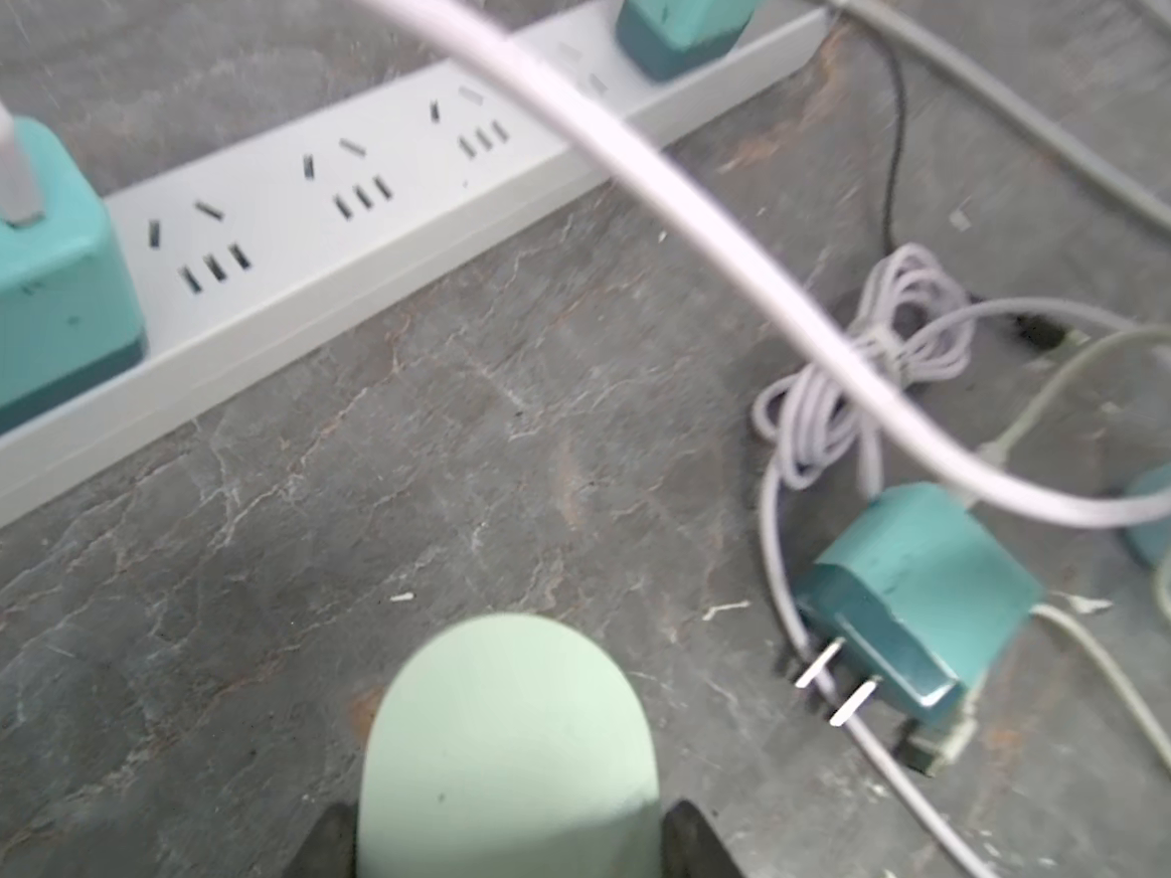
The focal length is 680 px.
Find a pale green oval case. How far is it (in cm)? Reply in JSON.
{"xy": [509, 798], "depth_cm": 8.4}
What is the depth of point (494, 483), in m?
0.189
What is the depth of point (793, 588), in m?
0.192
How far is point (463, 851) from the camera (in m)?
0.081
